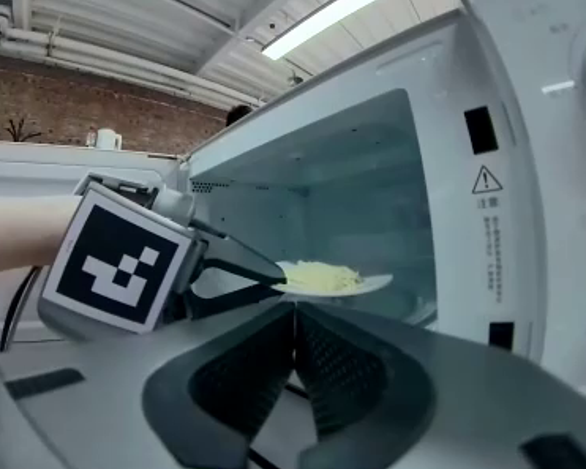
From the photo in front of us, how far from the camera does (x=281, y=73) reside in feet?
6.723

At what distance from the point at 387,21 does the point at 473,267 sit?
227.4cm

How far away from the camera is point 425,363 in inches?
2.46

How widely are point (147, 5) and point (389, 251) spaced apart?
205.2 cm

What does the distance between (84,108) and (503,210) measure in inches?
88.33

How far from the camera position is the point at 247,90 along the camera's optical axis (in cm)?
227.2

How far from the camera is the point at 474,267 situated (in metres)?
0.083

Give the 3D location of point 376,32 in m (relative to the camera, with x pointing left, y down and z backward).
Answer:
(-0.739, -1.707, -1.513)

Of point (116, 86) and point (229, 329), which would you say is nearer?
point (229, 329)

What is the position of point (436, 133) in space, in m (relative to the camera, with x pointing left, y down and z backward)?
(-0.061, -0.040, -0.085)

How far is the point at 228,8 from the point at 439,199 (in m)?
2.002

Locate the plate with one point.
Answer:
(375, 285)

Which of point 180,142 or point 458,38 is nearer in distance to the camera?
point 458,38

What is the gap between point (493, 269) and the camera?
7.8 cm

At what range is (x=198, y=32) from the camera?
136.1 cm

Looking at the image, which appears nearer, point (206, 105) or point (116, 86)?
point (116, 86)

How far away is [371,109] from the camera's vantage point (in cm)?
11.1

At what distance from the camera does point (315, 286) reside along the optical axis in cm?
20.9
